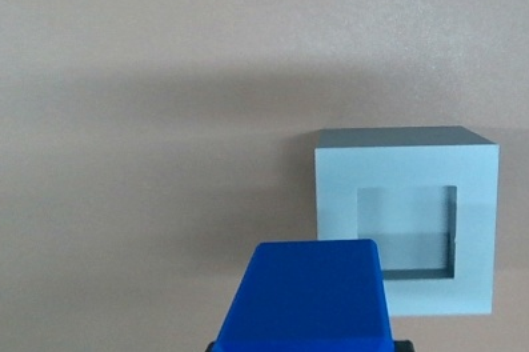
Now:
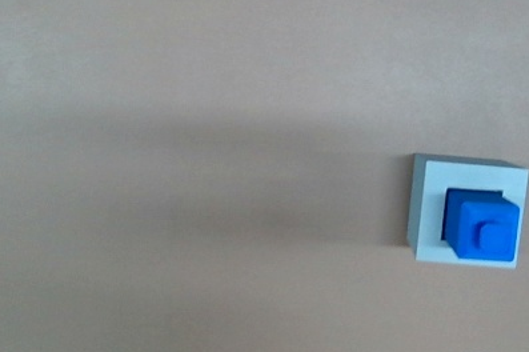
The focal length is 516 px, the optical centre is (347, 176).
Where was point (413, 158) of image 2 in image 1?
[316, 138]
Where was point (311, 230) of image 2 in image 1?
[176, 257]
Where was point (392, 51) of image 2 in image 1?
out of view
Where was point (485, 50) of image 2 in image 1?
out of view
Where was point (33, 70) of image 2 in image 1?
out of view
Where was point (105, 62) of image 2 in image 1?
out of view
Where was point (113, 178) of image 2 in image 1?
out of view
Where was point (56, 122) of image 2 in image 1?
out of view
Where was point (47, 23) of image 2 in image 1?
out of view
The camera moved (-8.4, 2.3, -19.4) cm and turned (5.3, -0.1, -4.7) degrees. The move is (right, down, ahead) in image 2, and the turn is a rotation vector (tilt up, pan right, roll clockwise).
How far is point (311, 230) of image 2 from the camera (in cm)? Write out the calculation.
Match in image 1: (176, 257)
Lens distortion: small
Corrected for the turn = (176, 257) rotated by (-5.3, 0.1, 4.7) degrees = (166, 292)
Parallax in x = 166 - 311 = -145 px
Pixels from centre = 166 - 347 = -181 px
Depth = (focal length × move right - pixels from centre × move ahead) / parallax = (516 × (-8.4) - (-181) × (-19.4)) / (-145) = (-4334.4 - 3511.4) / (-145) = -7845.8 / (-145) = 54.1 cm
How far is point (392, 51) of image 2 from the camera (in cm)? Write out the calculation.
Match in image 1: out of view, so can't triangulate
Depth by eye ≈ 51.7 cm
